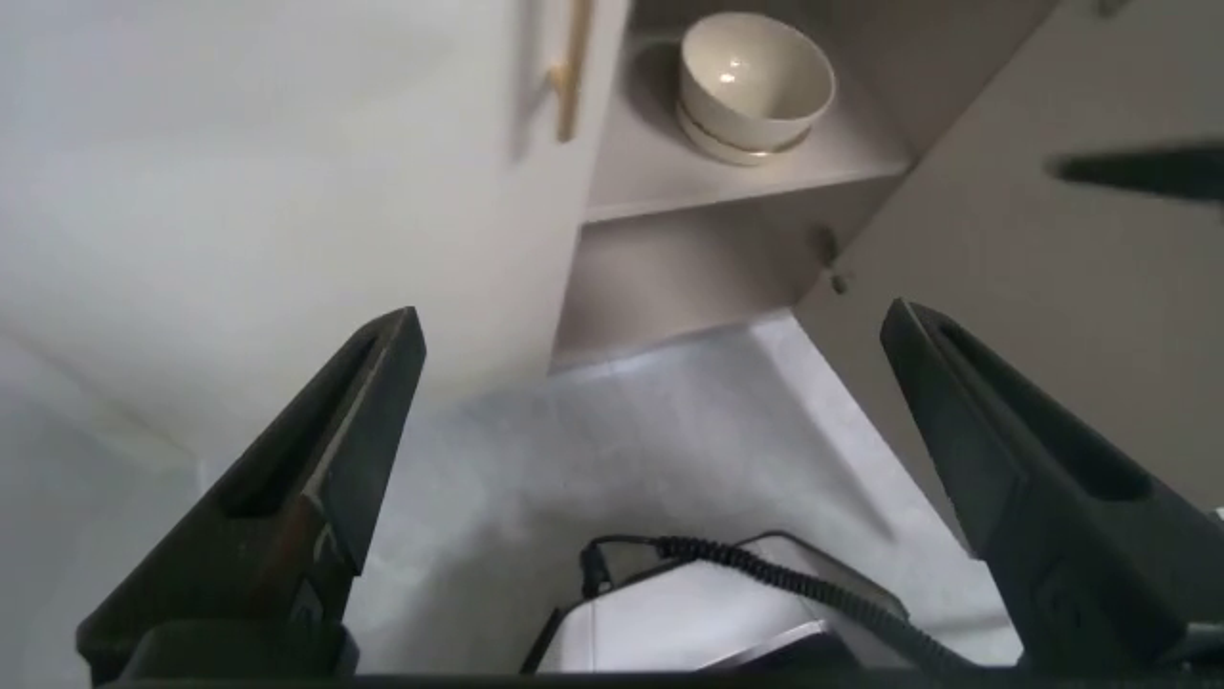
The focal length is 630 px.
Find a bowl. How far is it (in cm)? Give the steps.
Location: (758, 79)
Endpoints: (682, 80), (837, 86)
Apparent size = √((837 - 682)² + (86 - 80)²) = 155 px
Real size ≈ 15.2 cm
Distance from the camera = focal length × real size / apparent size = 630 × 15.2 / 155 = 61.8 cm
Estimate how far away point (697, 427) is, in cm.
93.3
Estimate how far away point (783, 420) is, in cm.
96.7
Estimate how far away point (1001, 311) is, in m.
0.648
